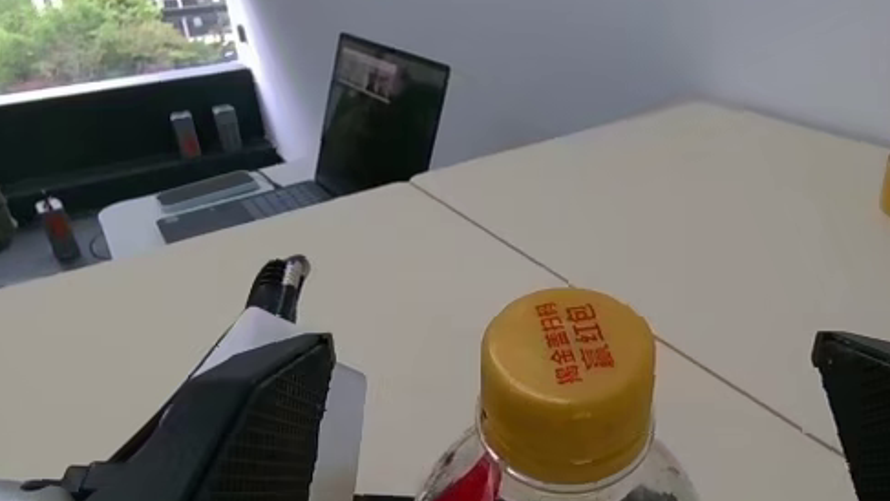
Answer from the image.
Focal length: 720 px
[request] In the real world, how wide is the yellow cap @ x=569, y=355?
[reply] I'd estimate 26 millimeters.
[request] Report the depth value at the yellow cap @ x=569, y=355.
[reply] It's about 110 millimeters away.
